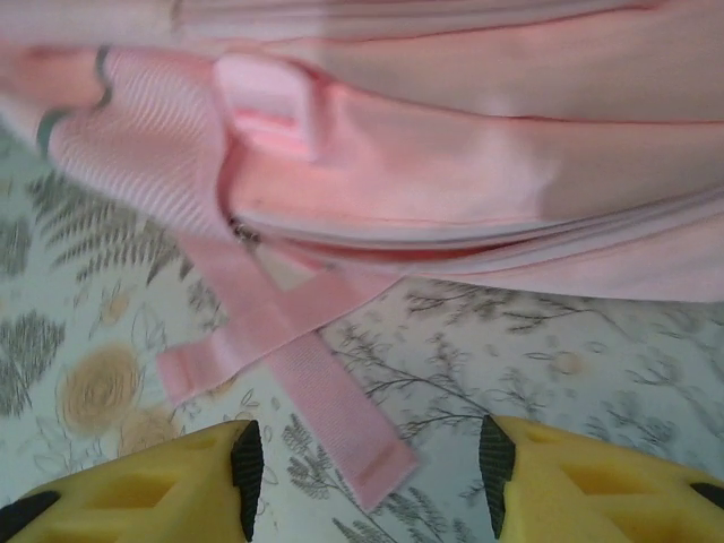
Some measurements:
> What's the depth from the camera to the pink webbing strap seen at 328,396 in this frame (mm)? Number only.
180
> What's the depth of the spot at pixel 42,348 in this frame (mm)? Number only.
219
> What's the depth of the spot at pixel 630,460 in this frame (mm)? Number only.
69
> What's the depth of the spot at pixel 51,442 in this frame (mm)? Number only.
193
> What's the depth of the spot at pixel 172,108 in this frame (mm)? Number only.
165
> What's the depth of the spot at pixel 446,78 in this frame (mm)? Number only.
122
